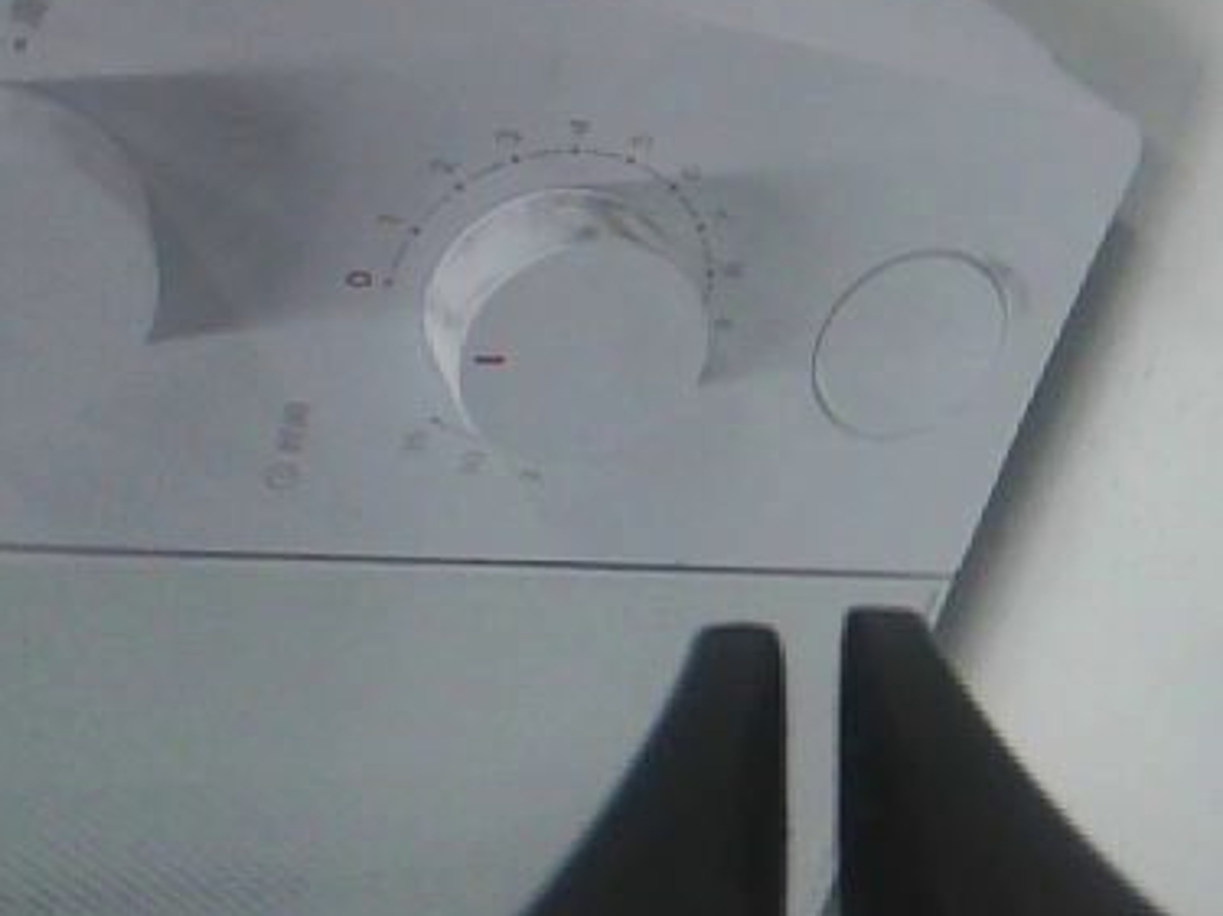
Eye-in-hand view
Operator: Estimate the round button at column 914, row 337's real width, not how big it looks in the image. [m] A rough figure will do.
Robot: 0.03 m.
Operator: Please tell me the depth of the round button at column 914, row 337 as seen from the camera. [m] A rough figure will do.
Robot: 0.26 m.
